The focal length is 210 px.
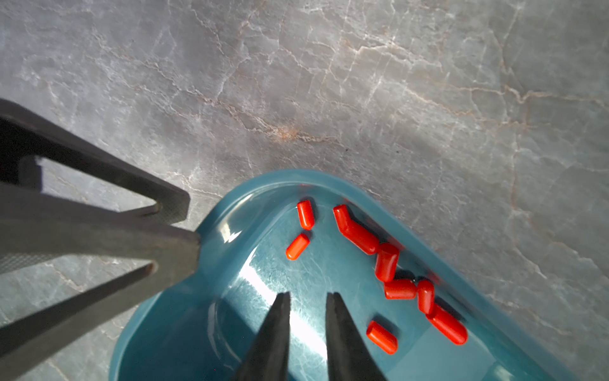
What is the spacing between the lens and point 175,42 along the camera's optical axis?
170 mm

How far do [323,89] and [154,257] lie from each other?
133 mm

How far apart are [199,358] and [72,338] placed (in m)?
0.109

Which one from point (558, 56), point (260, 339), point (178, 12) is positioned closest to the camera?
point (260, 339)

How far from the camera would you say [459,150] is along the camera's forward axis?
0.138 meters

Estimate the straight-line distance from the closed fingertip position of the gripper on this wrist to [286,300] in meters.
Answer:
0.009

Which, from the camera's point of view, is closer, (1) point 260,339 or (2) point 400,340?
(1) point 260,339

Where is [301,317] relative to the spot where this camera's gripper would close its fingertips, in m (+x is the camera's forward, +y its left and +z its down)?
(0.054, 0.003, 0.035)

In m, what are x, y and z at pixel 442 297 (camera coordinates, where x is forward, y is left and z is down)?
(0.134, -0.086, 0.065)

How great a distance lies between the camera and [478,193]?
13.7 cm

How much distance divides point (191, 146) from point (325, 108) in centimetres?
10.7

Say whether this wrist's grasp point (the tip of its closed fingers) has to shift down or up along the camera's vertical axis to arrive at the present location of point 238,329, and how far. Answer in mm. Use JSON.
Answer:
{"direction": "down", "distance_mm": 48}

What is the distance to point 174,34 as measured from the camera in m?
0.171

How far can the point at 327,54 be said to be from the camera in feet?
0.495

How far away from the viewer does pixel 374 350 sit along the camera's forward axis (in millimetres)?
142

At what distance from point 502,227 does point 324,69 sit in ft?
0.496

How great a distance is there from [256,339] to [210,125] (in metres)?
0.142

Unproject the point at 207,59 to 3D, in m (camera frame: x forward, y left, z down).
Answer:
(0.166, 0.075, -0.091)

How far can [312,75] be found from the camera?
0.152 metres

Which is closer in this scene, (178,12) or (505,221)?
(505,221)

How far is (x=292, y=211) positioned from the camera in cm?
15.1

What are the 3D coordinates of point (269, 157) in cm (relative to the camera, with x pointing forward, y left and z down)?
(15.7, 2.6, -2.0)

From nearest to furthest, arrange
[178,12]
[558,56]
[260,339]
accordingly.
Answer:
[260,339] → [558,56] → [178,12]

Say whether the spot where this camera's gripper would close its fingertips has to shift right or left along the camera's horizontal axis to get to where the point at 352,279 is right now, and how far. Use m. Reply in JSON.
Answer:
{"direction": "right", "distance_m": 0.031}

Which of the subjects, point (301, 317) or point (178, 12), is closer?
point (301, 317)

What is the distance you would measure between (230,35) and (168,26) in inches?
2.20

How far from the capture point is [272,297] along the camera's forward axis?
15.3 centimetres
